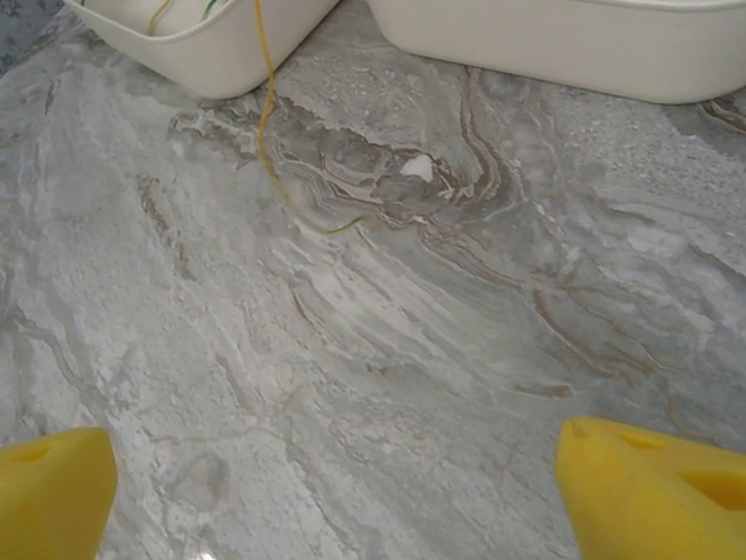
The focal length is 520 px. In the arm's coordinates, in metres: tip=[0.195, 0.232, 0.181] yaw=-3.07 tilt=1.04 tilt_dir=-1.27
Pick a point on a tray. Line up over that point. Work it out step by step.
Tray: at (642, 16)
Going straight down, the gripper lands at: (470, 516)
Gap right in the picture ≈ 0.116 m
Gap up in the picture ≈ 0.189 m
Picture right, in the arm's axes = (cos(yaw), sin(yaw)) = (cos(-3.07), sin(-3.07)) = (-0.997, -0.072)
Picture up, in the arm's axes = (-sin(yaw), cos(yaw)) = (0.072, -0.997)
Move = gap right · picture right + gap up · picture up = 0.116 · (-0.997, -0.072) + 0.189 · (0.072, -0.997) = (-0.102, -0.197) m
New position = tip + move = (0.195, 0.232) + (-0.102, -0.197) = (0.093, 0.035) m
Distance to move = √((-0.102)² + (-0.197)²) = 0.222 m
Lined up before the move (within 0.02 m)? 0.222 ≥ 0.02, so no
